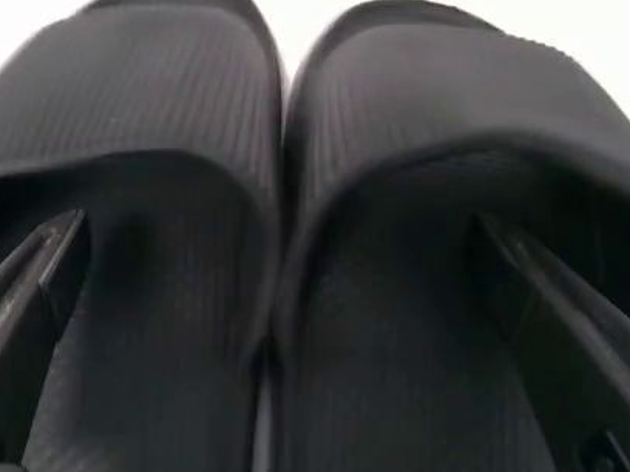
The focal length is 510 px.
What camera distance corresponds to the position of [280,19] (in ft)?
0.778

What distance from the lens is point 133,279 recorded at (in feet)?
0.423

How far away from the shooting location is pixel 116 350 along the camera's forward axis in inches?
4.85

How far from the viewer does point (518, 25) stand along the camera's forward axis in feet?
0.845

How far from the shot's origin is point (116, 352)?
12.3 cm

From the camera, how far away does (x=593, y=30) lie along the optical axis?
25.6 centimetres

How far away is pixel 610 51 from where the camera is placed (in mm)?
251
